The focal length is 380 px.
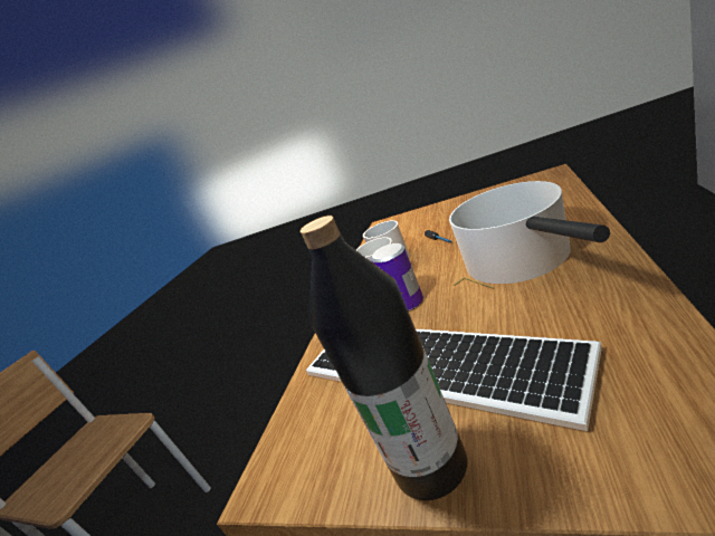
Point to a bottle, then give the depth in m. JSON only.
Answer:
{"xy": [382, 364], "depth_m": 0.333}

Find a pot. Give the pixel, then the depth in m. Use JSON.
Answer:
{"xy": [520, 239], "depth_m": 0.644}

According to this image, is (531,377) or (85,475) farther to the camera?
(85,475)

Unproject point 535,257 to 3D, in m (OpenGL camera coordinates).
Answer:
(0.306, 0.018, -0.659)

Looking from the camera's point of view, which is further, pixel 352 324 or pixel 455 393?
pixel 455 393

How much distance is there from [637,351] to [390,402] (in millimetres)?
331

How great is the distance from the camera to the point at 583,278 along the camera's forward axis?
0.623 meters

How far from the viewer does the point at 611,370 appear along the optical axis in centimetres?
45.6

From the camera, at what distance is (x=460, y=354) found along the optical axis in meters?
0.555

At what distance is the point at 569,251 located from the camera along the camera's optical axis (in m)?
0.697

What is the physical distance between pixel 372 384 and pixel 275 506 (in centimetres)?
25.9

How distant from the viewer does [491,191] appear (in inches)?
31.76

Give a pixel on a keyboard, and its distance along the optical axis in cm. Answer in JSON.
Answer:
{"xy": [508, 374], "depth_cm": 48.8}

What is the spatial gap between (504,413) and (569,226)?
0.858 ft

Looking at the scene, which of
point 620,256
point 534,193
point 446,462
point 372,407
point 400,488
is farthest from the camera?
point 534,193

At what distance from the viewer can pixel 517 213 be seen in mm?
812

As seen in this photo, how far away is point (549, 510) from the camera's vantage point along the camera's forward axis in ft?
1.160

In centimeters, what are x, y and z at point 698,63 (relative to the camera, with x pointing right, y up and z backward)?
(176.7, 106.1, -198.8)

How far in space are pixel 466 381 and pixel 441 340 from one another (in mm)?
100

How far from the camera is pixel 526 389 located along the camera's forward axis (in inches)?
18.20

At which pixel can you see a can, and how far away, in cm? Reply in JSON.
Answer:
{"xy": [401, 271], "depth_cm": 70.5}
